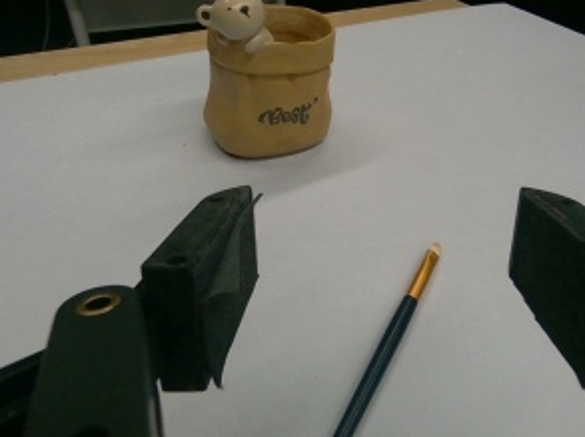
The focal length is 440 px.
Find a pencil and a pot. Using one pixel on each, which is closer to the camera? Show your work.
Pencil: at (396, 338), depth ≈ 19.0 cm
Pot: at (270, 82), depth ≈ 25.2 cm
Compare the depths: 19.0 < 25.2
Closer: pencil
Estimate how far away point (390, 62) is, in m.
0.43
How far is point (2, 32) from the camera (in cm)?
135.7
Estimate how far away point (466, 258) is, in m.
0.24
